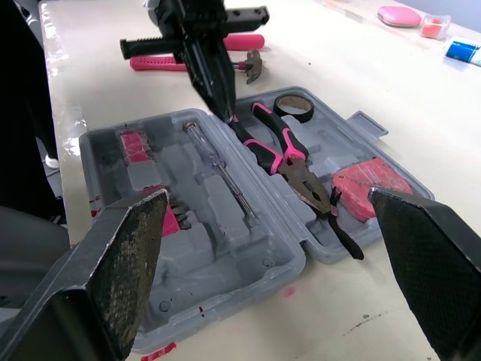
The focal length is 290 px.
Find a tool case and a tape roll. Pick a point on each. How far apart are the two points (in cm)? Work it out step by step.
Tool case: pixel (221, 265), depth ≈ 19.6 cm
Tape roll: pixel (288, 104), depth ≈ 32.3 cm
Gap across the image ≈ 15.3 cm
Depth gap = 32.3 - 19.6 = 12.7 cm
Straight-line distance = √(gap across the image² + depth gap²) = √(15.3² + 12.7²) = 19.9 cm
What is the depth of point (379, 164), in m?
0.256
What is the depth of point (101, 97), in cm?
34.4
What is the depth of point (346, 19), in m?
0.588
